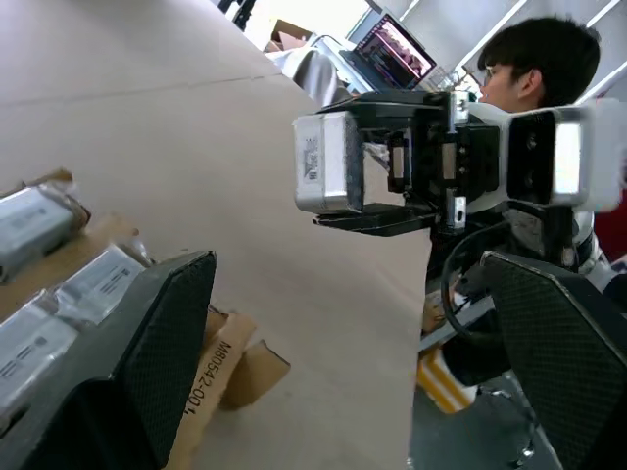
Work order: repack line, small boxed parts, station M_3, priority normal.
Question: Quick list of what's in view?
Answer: Robot gripper, small labelled packages, cardboard, table, laptop, person, black gripper fingers

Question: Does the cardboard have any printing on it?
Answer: Yes, there is dark text printed on the cardboard.

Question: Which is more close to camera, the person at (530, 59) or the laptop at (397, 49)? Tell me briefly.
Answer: The person is closest.

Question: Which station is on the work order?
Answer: Station M_3

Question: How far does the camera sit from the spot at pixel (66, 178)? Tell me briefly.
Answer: Around 20.9 cm.

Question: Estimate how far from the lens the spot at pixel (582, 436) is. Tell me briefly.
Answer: 6.5 cm from the camera.

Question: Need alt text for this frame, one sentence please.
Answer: A robot gripper holds a small pale box with a label above a light-coloured table, with a dark-haired person in the background.

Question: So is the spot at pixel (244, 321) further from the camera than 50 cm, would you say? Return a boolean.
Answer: false

